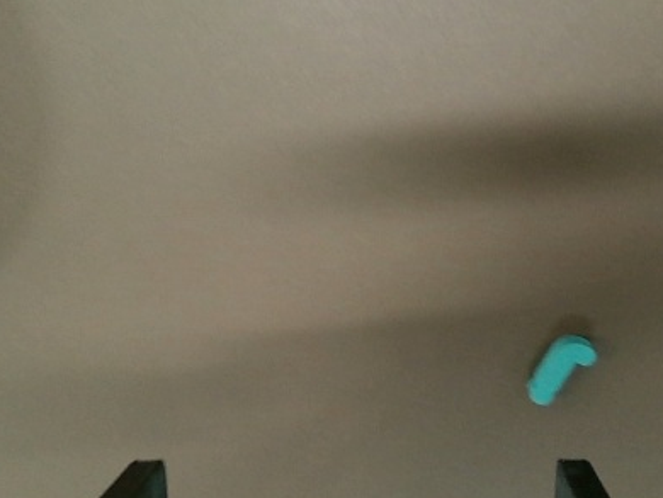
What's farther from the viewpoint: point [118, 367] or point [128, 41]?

point [118, 367]

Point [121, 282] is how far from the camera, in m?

0.289 meters

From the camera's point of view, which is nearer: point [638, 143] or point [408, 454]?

point [638, 143]

